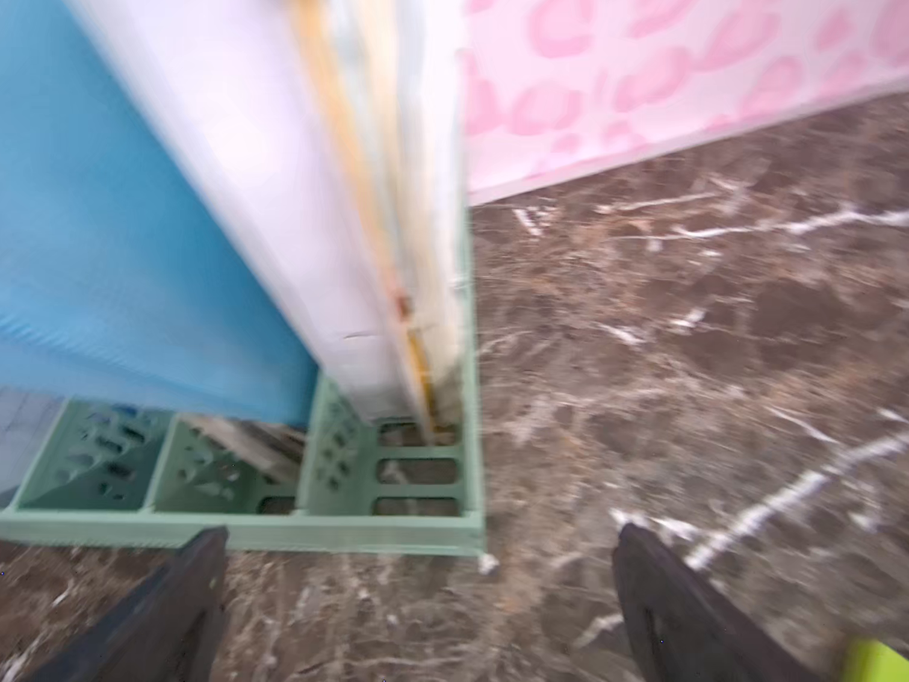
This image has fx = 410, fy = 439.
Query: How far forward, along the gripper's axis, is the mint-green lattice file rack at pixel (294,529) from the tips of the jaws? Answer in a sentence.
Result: Along the gripper's pointing direction, the mint-green lattice file rack at pixel (294,529) lies ahead of the fingertips by 69 mm.
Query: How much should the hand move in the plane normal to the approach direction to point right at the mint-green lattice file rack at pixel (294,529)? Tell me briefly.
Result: The gripper should go 61 mm left and 84 mm down.
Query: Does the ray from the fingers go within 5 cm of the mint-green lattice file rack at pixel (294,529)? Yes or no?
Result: No
